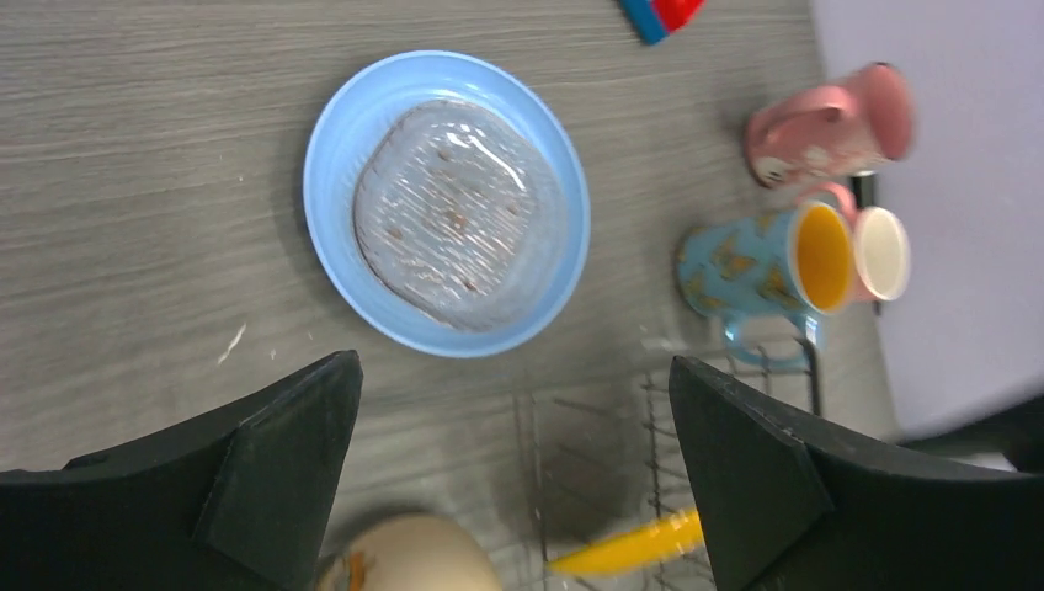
Suppose a robot must pull the blue mug, not push it, so it ends up further off-centre in the image. Which side of the blue mug should the gripper hold, right or left? -> right
Measured horizontally, which side edge of the photo is a shorter distance from the blue mug: right or left? -> right
